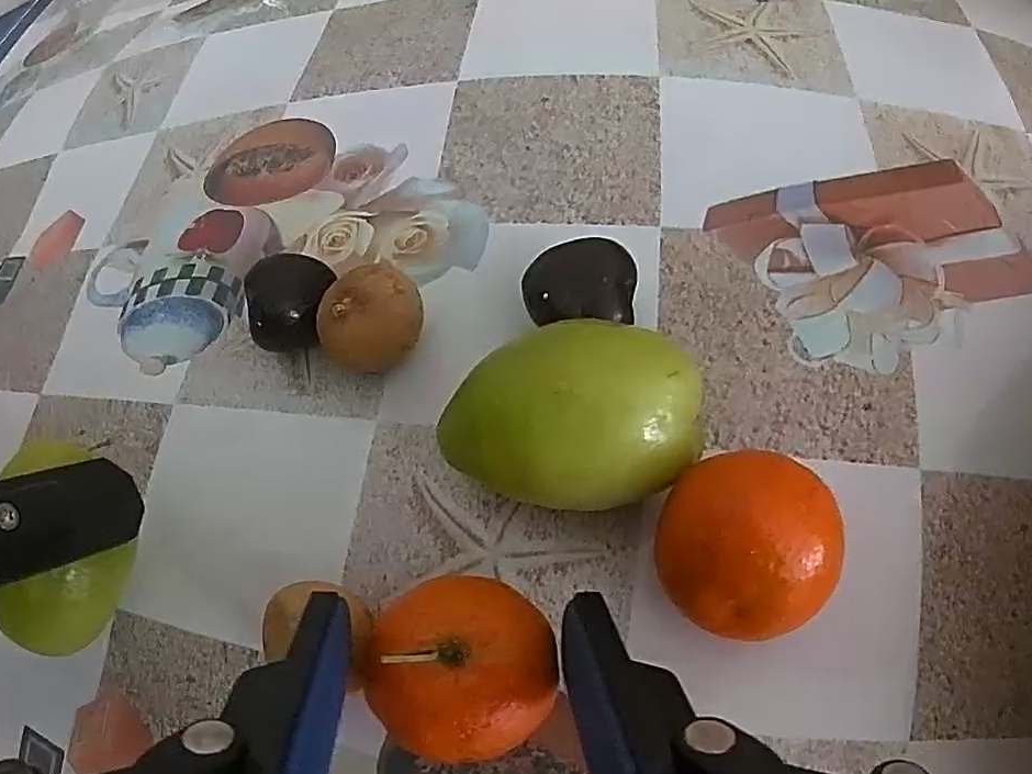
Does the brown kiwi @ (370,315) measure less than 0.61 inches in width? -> No.
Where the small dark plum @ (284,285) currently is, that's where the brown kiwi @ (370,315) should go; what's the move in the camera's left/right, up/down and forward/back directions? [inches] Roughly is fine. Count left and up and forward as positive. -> +1, +0, +0
